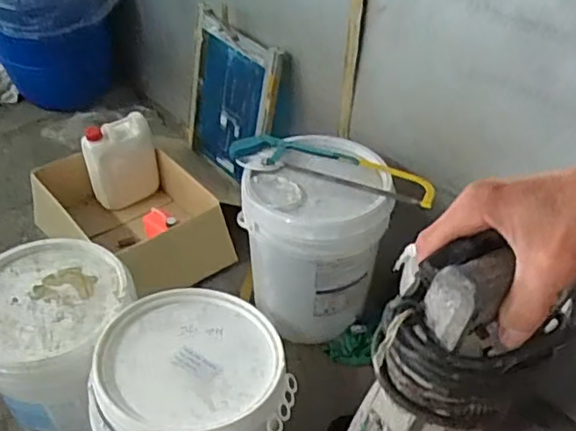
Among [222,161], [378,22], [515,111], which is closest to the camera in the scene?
[515,111]

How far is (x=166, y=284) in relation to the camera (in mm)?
1623

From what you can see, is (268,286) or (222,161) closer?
(268,286)

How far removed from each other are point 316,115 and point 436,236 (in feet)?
3.74

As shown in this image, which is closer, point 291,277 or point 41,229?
point 291,277

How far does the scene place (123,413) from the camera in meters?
0.87

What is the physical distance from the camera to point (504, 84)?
1079mm

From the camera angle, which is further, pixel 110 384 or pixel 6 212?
pixel 6 212

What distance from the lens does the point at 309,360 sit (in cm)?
133.5

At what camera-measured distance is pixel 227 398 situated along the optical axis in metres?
0.91

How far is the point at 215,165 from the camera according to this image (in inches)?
77.82

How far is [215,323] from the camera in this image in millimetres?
1050

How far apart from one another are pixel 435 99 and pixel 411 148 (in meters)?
0.13

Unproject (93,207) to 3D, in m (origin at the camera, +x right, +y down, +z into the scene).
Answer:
(-0.590, -0.020, 1.839)

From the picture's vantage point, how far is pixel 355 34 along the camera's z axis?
132.5cm

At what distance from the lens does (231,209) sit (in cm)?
165.0

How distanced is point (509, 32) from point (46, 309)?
955 mm

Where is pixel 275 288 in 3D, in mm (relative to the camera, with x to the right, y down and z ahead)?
(-28, 172, 1378)

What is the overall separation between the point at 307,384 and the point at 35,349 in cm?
55.1

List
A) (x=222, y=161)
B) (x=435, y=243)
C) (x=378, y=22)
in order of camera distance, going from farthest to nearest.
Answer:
(x=222, y=161), (x=378, y=22), (x=435, y=243)

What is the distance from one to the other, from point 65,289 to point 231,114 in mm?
877

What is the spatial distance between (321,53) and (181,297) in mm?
688

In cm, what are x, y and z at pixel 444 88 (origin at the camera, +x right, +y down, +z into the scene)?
(30.2, -24.3, 119.3)
